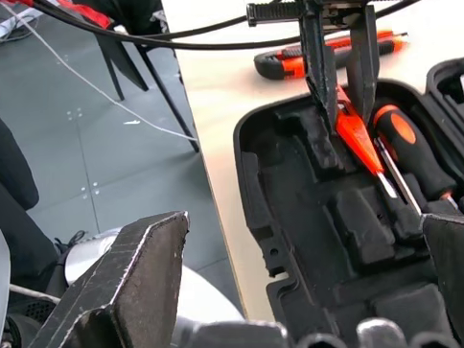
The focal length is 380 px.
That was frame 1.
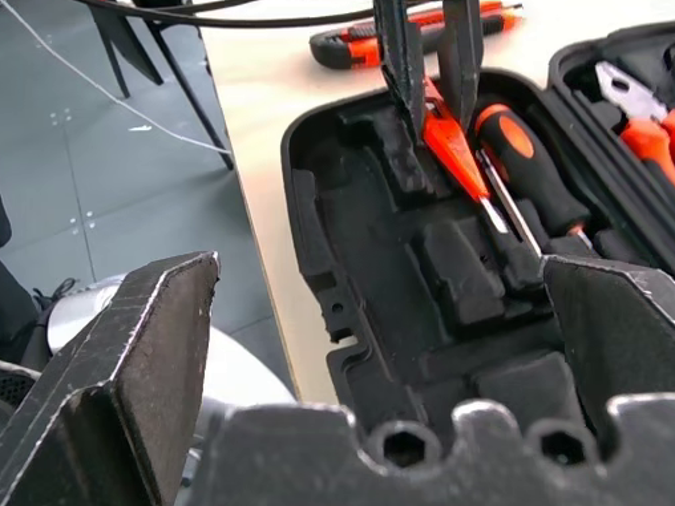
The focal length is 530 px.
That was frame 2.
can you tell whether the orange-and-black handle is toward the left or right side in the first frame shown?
right

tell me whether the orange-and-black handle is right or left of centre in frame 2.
right

